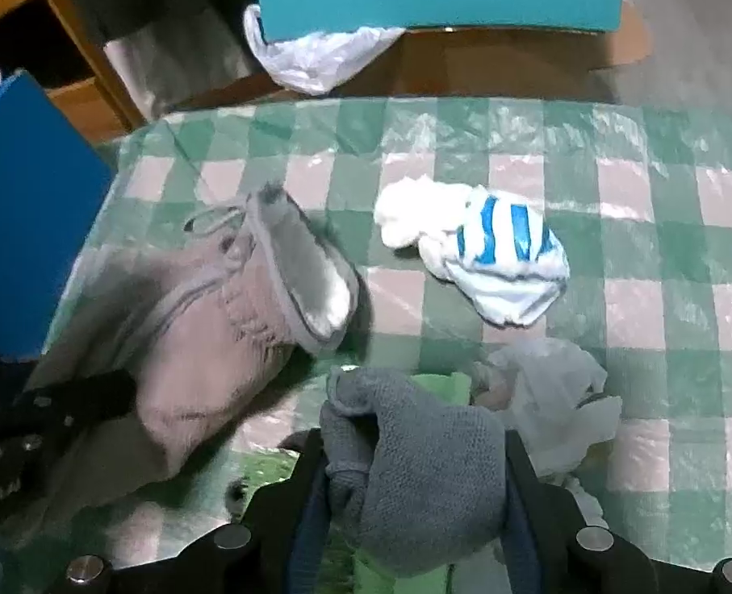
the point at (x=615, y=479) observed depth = 7.3 inches
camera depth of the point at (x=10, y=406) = 5.4 inches
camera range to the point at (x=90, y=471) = 6.6 inches
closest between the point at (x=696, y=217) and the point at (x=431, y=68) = the point at (x=696, y=217)
